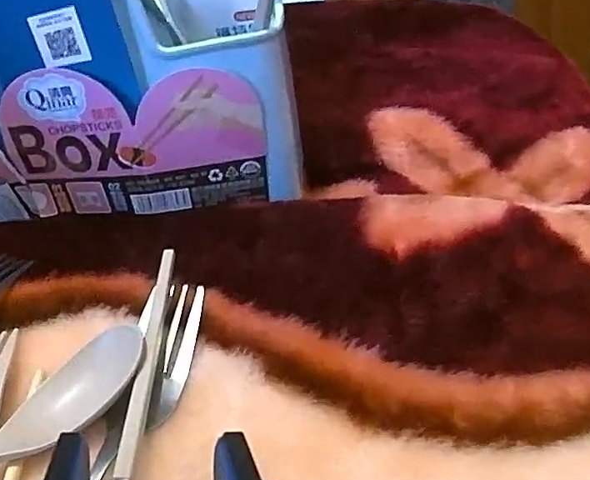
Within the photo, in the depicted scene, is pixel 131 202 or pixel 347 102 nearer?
pixel 131 202

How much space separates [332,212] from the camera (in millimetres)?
214

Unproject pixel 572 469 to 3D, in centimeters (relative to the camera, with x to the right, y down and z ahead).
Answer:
(8.6, 6.0, 12.4)

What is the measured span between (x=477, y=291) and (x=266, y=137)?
103 millimetres

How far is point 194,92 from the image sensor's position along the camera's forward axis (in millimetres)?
190

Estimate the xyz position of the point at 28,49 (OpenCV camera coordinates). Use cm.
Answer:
(-9.8, -7.9, 17.2)

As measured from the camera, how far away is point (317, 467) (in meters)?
0.131

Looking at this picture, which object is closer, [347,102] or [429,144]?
[429,144]

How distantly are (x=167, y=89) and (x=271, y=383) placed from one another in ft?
0.377

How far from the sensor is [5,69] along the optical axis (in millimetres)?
177

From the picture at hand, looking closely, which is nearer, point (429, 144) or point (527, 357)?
point (527, 357)

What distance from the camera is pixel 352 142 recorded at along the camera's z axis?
27.2 cm

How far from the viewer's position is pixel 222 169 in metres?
0.216

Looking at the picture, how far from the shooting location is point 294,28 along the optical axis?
1.341 ft

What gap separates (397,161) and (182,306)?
0.477 feet

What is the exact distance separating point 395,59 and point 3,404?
0.316 meters

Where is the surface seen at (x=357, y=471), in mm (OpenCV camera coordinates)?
(20, 61, 130)

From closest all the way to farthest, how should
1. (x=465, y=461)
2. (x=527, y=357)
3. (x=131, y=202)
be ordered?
1. (x=465, y=461)
2. (x=527, y=357)
3. (x=131, y=202)

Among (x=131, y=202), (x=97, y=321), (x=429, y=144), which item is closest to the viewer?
(x=97, y=321)

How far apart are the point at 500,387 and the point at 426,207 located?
8.6cm

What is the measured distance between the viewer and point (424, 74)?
12.52 inches

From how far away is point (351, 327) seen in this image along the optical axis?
168 millimetres

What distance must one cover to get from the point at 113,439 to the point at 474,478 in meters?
0.105
